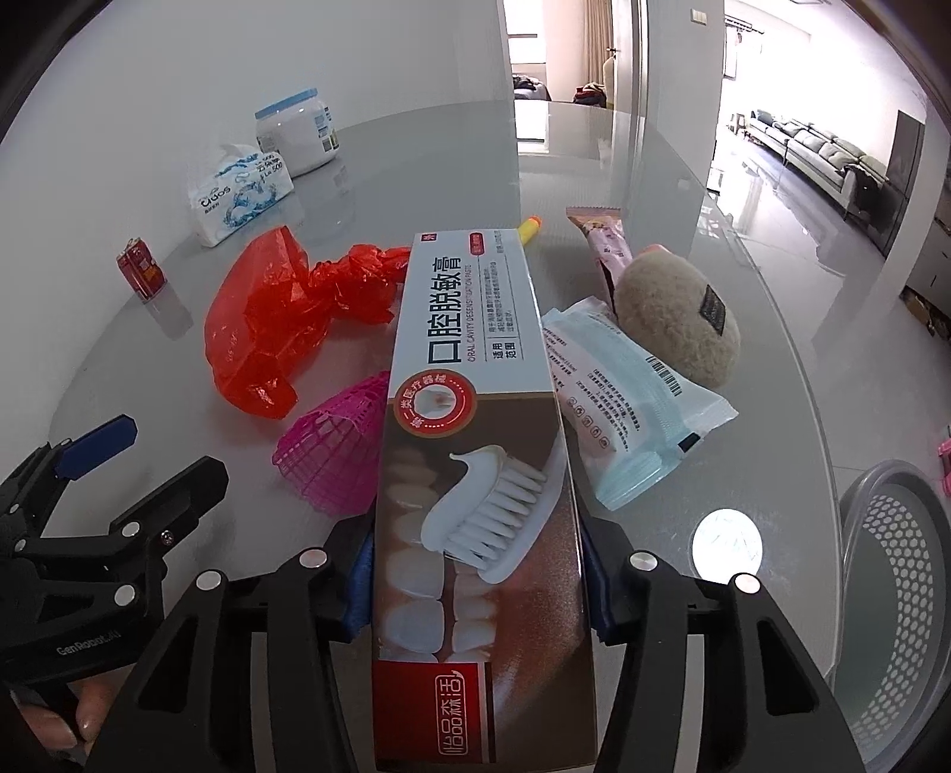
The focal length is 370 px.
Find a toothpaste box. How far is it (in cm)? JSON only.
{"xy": [483, 672], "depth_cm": 6.5}
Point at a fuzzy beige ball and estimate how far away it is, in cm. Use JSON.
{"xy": [668, 307], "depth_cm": 13.8}
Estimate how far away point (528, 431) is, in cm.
10.3
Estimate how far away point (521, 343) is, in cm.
12.2
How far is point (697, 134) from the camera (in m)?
1.36
